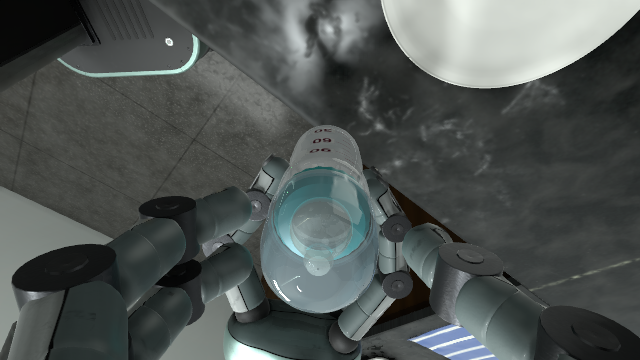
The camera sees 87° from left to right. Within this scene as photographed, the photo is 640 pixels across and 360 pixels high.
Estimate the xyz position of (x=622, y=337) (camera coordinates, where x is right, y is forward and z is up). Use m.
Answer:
(0.064, 0.071, -0.033)

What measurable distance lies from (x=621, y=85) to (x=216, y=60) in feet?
3.66

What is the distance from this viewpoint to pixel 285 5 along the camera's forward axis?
29.5cm

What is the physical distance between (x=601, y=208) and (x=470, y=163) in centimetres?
17.7

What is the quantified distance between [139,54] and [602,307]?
1.15m

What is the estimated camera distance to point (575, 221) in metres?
0.43

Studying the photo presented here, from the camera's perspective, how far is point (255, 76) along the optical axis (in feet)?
1.13

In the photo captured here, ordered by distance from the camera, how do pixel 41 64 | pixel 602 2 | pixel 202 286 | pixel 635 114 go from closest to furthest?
pixel 202 286 < pixel 602 2 < pixel 635 114 < pixel 41 64

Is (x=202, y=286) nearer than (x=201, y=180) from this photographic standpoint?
Yes

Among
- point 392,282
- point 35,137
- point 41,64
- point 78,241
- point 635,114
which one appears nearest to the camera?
point 392,282

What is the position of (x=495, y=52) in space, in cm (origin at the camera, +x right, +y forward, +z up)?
(15.1, 29.1, 11.0)

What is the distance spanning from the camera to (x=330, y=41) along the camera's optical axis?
12.25 inches

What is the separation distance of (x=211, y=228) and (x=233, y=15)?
10.32 inches

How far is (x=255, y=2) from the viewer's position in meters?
0.30

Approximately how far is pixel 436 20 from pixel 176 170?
1.49 m

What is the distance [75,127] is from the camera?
1455 mm

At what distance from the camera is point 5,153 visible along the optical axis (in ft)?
5.33

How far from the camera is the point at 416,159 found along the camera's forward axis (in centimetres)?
39.1

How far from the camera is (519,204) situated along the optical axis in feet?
1.37

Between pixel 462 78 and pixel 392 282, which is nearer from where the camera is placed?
pixel 392 282

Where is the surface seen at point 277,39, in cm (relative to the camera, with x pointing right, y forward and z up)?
(-4.0, 31.6, 13.2)

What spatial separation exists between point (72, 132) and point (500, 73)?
1.72m
